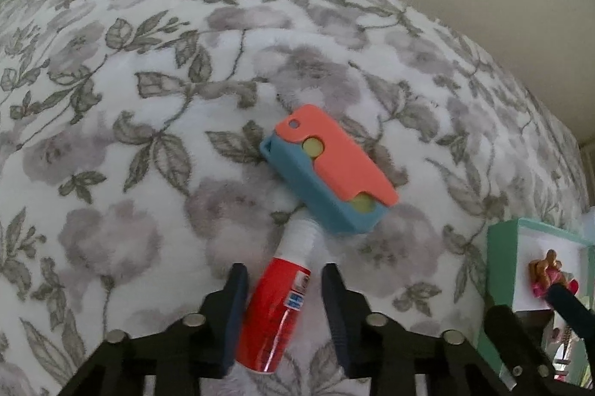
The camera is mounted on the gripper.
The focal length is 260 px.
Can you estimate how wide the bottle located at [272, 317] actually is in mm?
21 mm.
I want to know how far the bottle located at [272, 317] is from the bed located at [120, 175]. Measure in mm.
110 mm.
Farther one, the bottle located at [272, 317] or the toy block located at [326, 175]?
The toy block.
